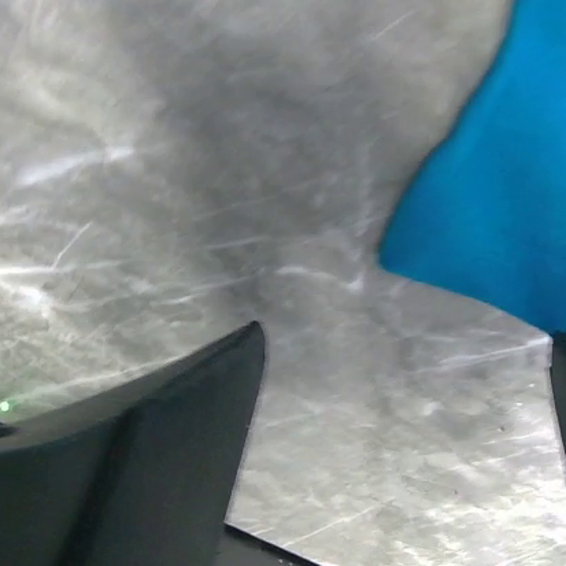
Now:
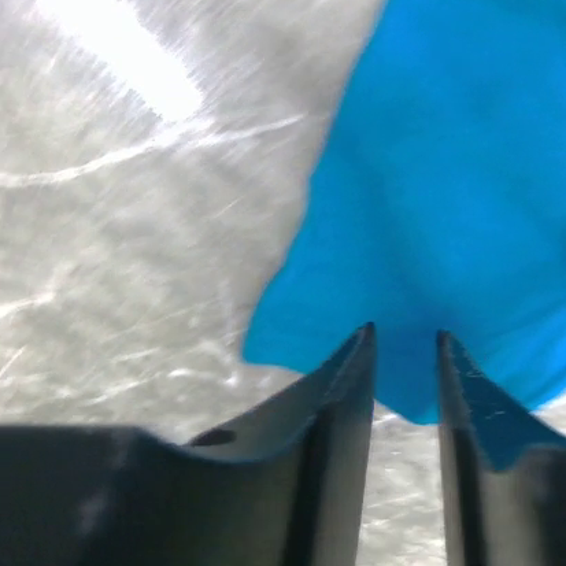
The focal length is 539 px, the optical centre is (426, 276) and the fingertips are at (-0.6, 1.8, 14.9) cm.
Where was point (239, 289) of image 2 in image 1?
[385, 158]
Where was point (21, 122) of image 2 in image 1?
out of view
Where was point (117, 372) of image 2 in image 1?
[210, 263]
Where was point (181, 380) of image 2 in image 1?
[291, 280]
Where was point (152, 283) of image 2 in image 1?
[269, 139]
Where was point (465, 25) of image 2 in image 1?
out of view
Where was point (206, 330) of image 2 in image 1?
[332, 214]
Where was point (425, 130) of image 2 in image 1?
out of view
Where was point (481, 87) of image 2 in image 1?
out of view
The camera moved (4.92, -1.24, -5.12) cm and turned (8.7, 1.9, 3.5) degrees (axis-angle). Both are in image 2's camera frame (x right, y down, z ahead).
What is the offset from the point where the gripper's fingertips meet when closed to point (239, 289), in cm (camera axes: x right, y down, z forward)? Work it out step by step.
Same point in image 1: (385, 158)
Lens distortion: small
Without the rotation = (385, 158) rotated by (-8.7, -1.9, -3.5) degrees = (363, 245)
Shift in x = 363 - 239 = 124 px
Pixels from centre = 363 - 426 = -63 px
Depth = (focal length * move right - pixels from centre * move ahead) / shift = (539 * 4.92 - (-63) * (-5.12)) / 124 = (2651.88 - 322.56) / 124 = 2329.32 / 124 = 18.8 cm
Right of the camera = (x - centre x) * depth / focal length = (239 - 426) * 18.8 / 539 = -6.5 cm
Down from the camera = (y - centre y) * depth / focal length = (289 - 276) * 18.8 / 539 = 0.5 cm
Offset = (right, down, depth) - fingertips = (-6.5, 0.5, 18.8) - (-0.6, 1.8, 14.9) = (-5.9, -1.3, 3.9) cm
If I closed now, would that point be between the fingertips? no
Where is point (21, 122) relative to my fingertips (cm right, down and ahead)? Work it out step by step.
Same point in image 1: out of view, so can't triangulate
Estimated depth: about 14.6 cm
Right of the camera: about -11.2 cm
Down from the camera: about -4.2 cm
Offset = (right, down, depth) - fingertips = (-11.2, -4.2, 14.6) - (-0.6, 1.8, 14.9) = (-10.6, -6.0, -0.3) cm
If I closed now, would that point be between the fingertips? no
